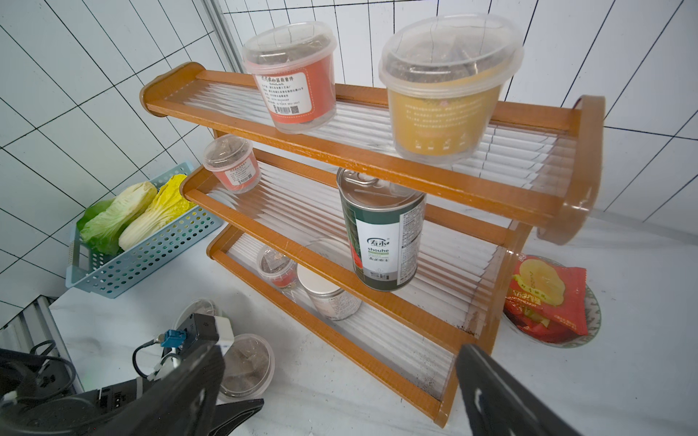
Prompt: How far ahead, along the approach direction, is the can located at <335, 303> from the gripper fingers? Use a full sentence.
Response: The approach-axis offset between the TCP and the can located at <335, 303> is 19.8cm.

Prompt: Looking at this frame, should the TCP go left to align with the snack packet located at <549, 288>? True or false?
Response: False

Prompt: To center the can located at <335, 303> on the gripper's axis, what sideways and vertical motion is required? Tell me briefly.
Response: It's 0.8cm left and 16.9cm down in the gripper's frame.

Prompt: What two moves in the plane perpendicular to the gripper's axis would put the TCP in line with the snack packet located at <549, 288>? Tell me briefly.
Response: Move the gripper 28.0cm right and 13.8cm down.

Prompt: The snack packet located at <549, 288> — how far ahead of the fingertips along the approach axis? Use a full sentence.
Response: Along the tool axis, the snack packet located at <549, 288> sits beyond the tool tip by 19.4cm.

